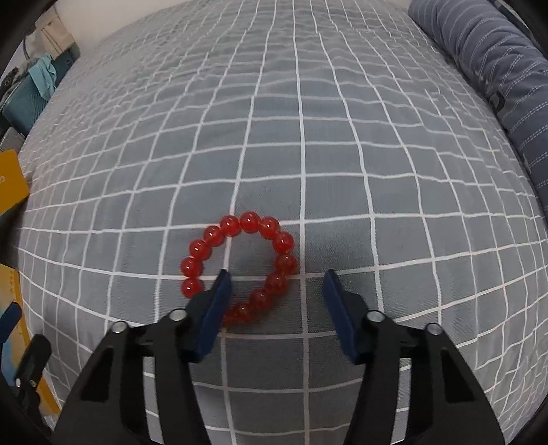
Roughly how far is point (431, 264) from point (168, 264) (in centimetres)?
18.5

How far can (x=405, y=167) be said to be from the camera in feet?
0.509

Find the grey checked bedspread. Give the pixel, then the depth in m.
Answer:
(308,136), 0.171 m

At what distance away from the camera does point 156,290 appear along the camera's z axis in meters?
0.121

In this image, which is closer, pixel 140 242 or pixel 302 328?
pixel 302 328

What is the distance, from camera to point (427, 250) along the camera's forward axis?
126 mm

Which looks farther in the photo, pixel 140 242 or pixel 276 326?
pixel 140 242

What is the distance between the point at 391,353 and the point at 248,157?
159mm

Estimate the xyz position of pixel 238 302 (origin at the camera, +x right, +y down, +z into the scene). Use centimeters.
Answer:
(-2.4, 4.7, 11.7)

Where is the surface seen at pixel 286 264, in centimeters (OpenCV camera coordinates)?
(0.4, 2.4, 12.1)

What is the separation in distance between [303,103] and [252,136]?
2.74 inches

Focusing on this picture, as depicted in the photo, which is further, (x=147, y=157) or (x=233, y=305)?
(x=147, y=157)

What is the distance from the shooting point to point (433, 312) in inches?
4.25

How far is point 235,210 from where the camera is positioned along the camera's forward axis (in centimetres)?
14.3

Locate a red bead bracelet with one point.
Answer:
(239, 267)

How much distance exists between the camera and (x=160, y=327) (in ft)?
0.208

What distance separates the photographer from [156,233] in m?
0.138

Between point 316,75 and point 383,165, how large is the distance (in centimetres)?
15.6

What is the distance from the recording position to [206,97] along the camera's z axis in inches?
7.96
